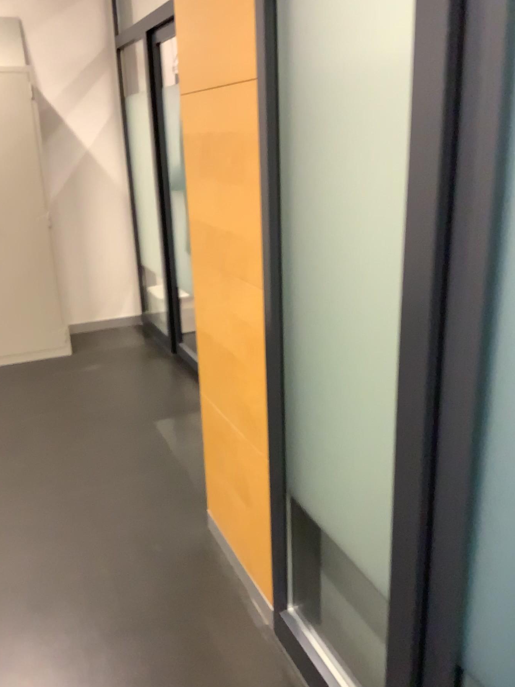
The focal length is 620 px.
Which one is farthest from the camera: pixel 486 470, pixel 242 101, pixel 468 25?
pixel 242 101

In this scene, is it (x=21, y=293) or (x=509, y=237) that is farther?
(x=21, y=293)

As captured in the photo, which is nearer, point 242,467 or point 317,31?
point 317,31

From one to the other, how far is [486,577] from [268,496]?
767 mm

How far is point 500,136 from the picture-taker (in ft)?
2.80

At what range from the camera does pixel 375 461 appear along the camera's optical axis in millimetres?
1253

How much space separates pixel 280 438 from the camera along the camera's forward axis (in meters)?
1.67

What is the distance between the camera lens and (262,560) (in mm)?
1974

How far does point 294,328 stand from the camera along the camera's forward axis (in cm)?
152

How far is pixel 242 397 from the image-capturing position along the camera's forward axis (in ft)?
6.17

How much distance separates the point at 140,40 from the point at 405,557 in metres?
4.42

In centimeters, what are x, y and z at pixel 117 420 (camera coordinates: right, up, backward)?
(-76, -42, -337)

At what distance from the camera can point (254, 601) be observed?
2048 mm

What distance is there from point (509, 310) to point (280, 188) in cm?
73

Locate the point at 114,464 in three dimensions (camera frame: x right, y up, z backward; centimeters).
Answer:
(-67, -57, -292)

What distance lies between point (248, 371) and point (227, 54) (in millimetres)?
853

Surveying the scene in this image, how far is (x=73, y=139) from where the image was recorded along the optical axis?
455cm

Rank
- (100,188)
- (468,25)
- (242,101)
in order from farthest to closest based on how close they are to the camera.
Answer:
1. (100,188)
2. (242,101)
3. (468,25)

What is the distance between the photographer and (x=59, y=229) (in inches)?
185

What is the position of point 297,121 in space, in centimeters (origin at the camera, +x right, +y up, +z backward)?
(9, 50, -139)

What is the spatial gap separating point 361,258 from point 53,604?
159cm

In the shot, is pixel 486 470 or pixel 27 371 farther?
pixel 27 371

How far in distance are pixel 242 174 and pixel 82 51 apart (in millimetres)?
3455
